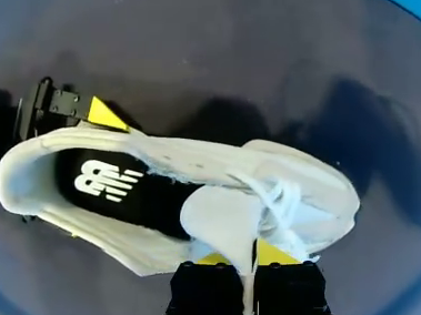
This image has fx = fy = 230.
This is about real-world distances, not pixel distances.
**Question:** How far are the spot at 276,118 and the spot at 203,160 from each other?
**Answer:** Just about 120 mm.

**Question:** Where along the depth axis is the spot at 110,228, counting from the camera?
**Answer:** It's about 163 mm away.

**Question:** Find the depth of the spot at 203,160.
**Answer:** 128 mm or so.

